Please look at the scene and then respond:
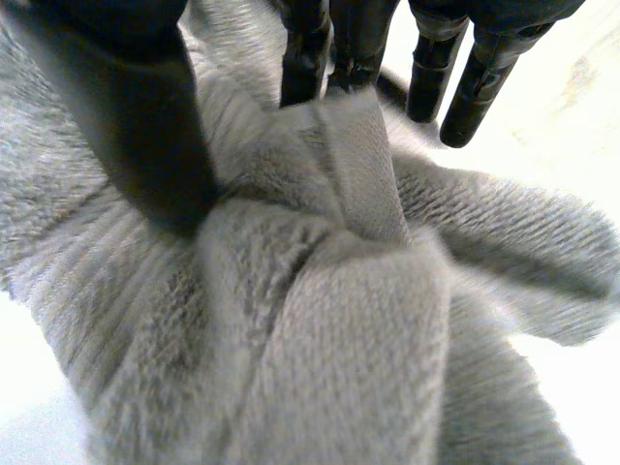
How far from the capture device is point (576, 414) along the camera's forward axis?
0.286m

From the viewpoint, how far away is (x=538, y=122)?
1.712 ft

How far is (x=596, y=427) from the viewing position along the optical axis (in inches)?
11.44

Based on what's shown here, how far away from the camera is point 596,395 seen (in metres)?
0.306

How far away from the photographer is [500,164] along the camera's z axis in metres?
0.469

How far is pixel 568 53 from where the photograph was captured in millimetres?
492

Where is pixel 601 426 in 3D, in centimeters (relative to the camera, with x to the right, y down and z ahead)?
(22.8, 15.3, 29.3)

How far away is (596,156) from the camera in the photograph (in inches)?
18.71

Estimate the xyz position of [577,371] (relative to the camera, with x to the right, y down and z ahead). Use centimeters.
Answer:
(22.3, 11.7, 31.0)

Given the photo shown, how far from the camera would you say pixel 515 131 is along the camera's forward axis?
1.783 ft

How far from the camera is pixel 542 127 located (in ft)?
1.697

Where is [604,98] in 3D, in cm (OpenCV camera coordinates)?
(36.7, -16.2, 46.7)
